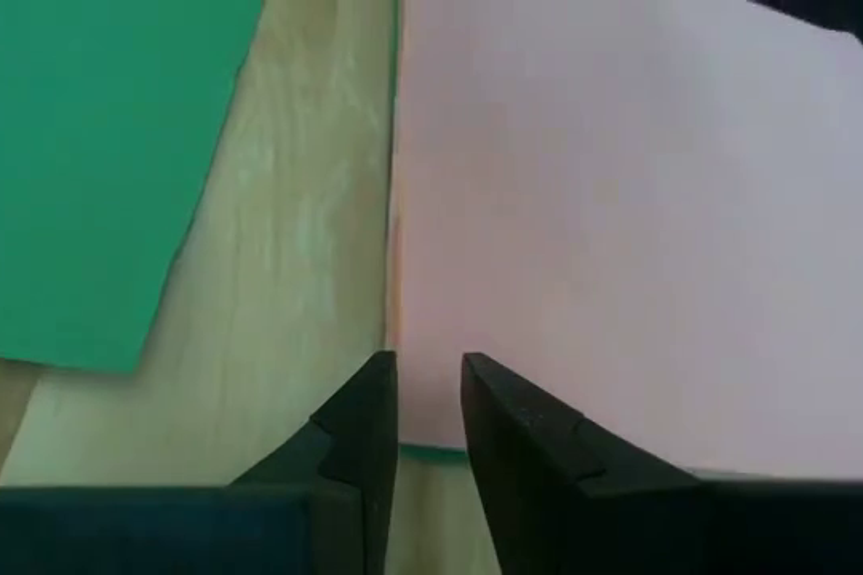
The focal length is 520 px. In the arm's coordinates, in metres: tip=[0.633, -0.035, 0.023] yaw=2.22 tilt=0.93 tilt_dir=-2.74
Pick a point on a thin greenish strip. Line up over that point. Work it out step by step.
Thin greenish strip: pixel (427, 456)
Spot straight below the gripper: (408, 405)
Error right in the picture ≈ 0.006 m
Error up in the picture ≈ -0.011 m
Picture right, in the arm's axes = (cos(yaw), sin(yaw)) = (cos(2.22), sin(2.22)) = (-0.605, 0.797)
Picture up, in the arm's axes = (-sin(yaw), cos(yaw)) = (-0.797, -0.605)
Move = error right × picture right + error up × picture up = 0.006 × (-0.605, 0.797) + (-0.011) × (-0.797, -0.605) = (0.005, 0.011) m
Goal = tip + move = (0.633, -0.035) + (0.005, 0.011) = (0.638, -0.024) m
Length of the move = √(0.005² + 0.011²) = 0.012 m
Lined up before the move (within 0.02 m)? 0.012 < 0.02, so yes
